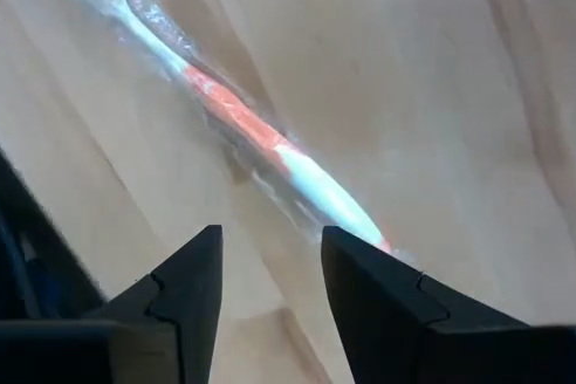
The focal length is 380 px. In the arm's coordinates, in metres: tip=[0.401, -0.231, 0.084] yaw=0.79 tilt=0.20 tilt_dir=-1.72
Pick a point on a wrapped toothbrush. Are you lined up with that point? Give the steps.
Wrapped toothbrush: pixel (242, 127)
Going straight down, the gripper lands at: (282, 149)
Offset right in the picture ≈ -0.018 m
Offset up in the picture ≈ 0.009 m
Picture right, in the arm's axes = (cos(yaw), sin(yaw)) = (cos(0.79), sin(0.79)) = (0.704, 0.710)
Picture up, in the arm's axes = (-sin(yaw), cos(yaw)) = (-0.710, 0.704)
Move = offset right · picture right + offset up · picture up = -0.018 · (0.704, 0.710) + 0.009 · (-0.710, 0.704) = (-0.019, -0.006) m
New position = tip + move = (0.401, -0.231) + (-0.019, -0.006) = (0.382, -0.237) m
Distance to move = √((-0.019)² + (-0.006)²) = 0.01992 m
Lined up (within 0.02 m)? 0.01992 < 0.02, so yes
